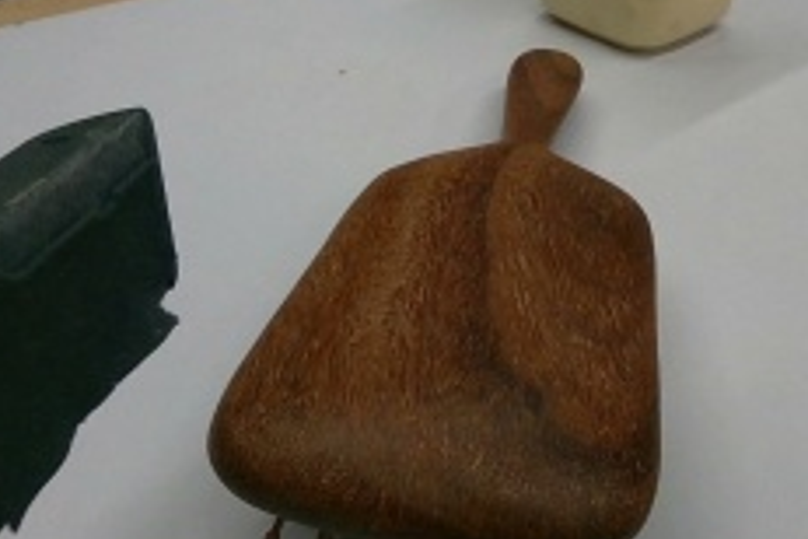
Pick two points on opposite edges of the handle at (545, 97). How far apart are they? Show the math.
Physical size ≈ 2.3 cm
Edges: (510, 93), (572, 101)
Size in the image = √((572 − 510)² + (101 − 93)²) = 63 px
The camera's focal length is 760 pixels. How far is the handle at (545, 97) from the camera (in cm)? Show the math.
Depth = focal length × physical size / size in the image = 760 × 2.3 / 63 = 27.7 cm
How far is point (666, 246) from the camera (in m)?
0.252
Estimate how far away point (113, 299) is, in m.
0.077
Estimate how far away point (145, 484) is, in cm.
17.3
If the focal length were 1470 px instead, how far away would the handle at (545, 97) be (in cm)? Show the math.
Depth = focal length × physical size / size in the image = 1470 × 2.3 / 63 = 53.7 cm
